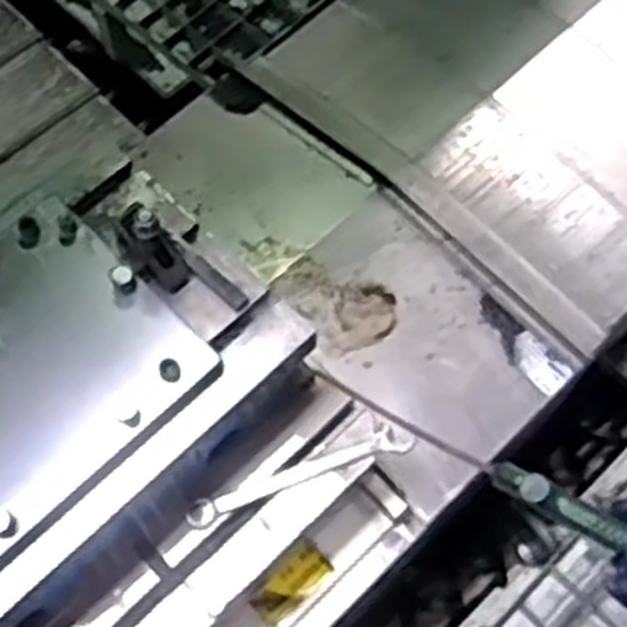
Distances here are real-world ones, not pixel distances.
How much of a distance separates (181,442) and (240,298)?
170mm

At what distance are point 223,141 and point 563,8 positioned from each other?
1.890 ft

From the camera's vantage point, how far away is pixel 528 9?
1594mm

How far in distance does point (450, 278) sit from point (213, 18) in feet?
2.522

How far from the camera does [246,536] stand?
1.131 m

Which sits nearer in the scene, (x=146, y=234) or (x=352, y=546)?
(x=146, y=234)

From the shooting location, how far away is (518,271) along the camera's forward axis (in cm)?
142.4

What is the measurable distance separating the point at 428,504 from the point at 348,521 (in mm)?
107

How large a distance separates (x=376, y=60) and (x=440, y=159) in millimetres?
200

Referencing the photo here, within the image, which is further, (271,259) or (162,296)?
(271,259)

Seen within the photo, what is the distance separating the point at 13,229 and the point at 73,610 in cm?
42.4

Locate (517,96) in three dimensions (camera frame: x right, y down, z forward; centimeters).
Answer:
(30.6, -32.7, 152.6)

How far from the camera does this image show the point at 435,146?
1531mm

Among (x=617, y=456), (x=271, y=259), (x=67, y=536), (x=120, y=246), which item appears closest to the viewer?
(x=67, y=536)

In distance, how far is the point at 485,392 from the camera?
1.354 metres

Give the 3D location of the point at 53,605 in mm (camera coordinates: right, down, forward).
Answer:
(-272, 306, 1020)

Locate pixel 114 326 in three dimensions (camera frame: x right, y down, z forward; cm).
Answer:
(-21.5, 1.4, 105.5)

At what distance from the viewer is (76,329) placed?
1052mm

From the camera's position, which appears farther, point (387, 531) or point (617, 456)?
point (617, 456)

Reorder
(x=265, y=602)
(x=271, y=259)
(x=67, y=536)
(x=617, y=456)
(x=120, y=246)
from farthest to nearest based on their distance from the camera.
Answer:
(x=617, y=456), (x=271, y=259), (x=265, y=602), (x=120, y=246), (x=67, y=536)

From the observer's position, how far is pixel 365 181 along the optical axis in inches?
56.63

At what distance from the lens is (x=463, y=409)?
134.9 cm

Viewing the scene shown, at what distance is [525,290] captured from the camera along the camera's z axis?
1414 millimetres
